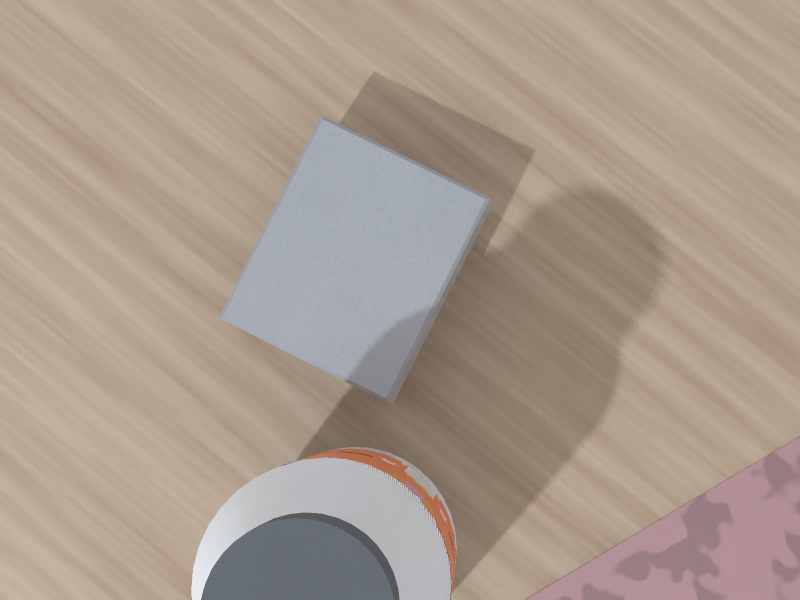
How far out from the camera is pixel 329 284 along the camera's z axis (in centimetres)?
33.1

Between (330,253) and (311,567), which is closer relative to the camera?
(311,567)

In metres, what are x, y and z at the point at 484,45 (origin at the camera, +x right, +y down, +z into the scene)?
(0.019, -0.058, 0.357)

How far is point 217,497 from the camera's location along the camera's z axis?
13.93 inches

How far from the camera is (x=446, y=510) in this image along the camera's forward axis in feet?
1.115

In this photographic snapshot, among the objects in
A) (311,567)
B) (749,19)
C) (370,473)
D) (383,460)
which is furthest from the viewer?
(749,19)

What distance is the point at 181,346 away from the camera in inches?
14.04

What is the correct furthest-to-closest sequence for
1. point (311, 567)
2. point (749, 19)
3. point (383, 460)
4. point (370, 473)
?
point (749, 19) > point (383, 460) > point (370, 473) > point (311, 567)

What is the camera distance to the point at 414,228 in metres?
0.331

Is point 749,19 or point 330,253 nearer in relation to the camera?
point 330,253

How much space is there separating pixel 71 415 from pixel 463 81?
0.117 m

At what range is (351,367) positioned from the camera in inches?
12.99

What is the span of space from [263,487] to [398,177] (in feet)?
0.290

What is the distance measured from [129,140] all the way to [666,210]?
123 millimetres

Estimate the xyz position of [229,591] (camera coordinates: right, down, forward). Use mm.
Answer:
(-26, 44, 239)

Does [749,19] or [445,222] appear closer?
[445,222]

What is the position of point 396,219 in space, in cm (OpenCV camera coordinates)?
(-0.1, -1.7, 33.1)

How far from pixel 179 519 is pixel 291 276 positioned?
6.5cm

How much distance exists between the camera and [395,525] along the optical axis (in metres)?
0.263

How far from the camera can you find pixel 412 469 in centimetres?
33.6

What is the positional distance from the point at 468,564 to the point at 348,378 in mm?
54

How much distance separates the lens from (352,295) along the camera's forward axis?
33.1 cm

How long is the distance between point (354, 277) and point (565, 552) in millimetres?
79
